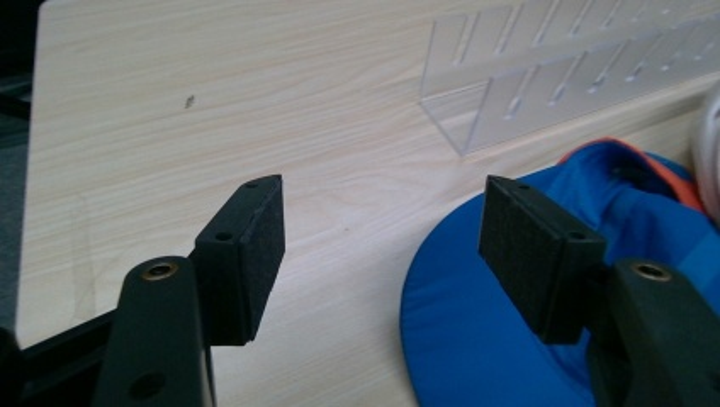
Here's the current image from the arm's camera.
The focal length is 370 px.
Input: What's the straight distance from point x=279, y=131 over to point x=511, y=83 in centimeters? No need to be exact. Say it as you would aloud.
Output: sixteen centimetres
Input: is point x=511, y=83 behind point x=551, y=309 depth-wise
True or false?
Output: true
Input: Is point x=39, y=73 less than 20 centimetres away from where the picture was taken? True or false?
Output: false
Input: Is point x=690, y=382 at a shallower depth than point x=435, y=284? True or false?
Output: true
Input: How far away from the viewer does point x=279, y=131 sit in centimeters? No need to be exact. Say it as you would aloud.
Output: twenty-seven centimetres
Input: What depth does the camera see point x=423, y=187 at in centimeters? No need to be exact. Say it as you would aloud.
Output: twenty-five centimetres
